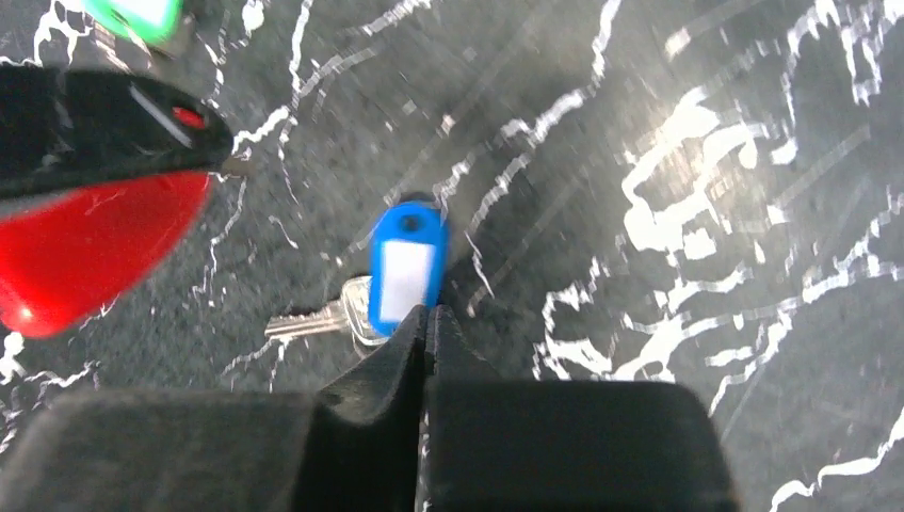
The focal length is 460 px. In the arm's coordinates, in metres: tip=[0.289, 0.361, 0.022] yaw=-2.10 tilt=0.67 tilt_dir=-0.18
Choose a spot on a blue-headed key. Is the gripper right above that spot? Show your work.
Blue-headed key: pixel (403, 268)
Spot straight below the gripper: (433, 309)
Offset right in the picture ≈ -0.008 m
Offset up in the picture ≈ 0.016 m
Picture right, in the arm's axes = (cos(yaw), sin(yaw)) = (cos(-2.10), sin(-2.10)) = (-0.505, -0.863)
Picture up, in the arm's axes = (-sin(yaw), cos(yaw)) = (0.863, -0.505)
Move = offset right × picture right + offset up × picture up = -0.008 × (-0.505, -0.863) + 0.016 × (0.863, -0.505) = (0.018, -0.001) m
Target = tip + move = (0.289, 0.361) + (0.018, -0.001) = (0.307, 0.360) m
Distance to move = √(0.018² + (-0.001)²) = 0.018 m
Lined up (within 0.02 m)? 0.018 < 0.02, so yes
